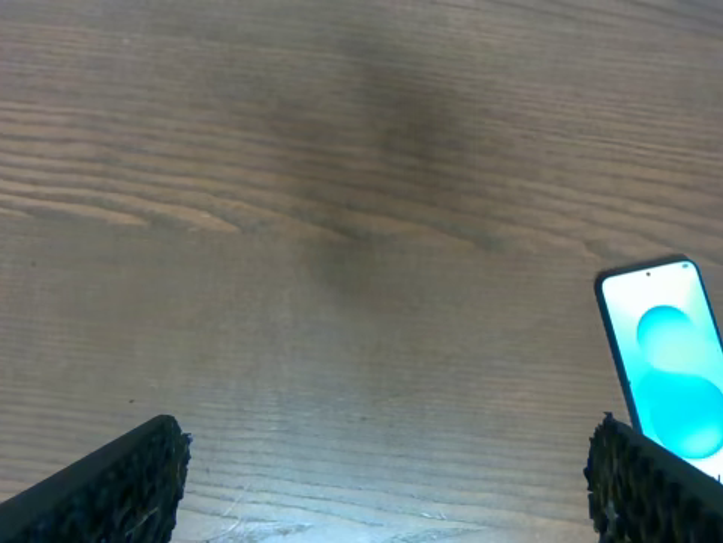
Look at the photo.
* **the phone side relative to gripper (left/right):** right
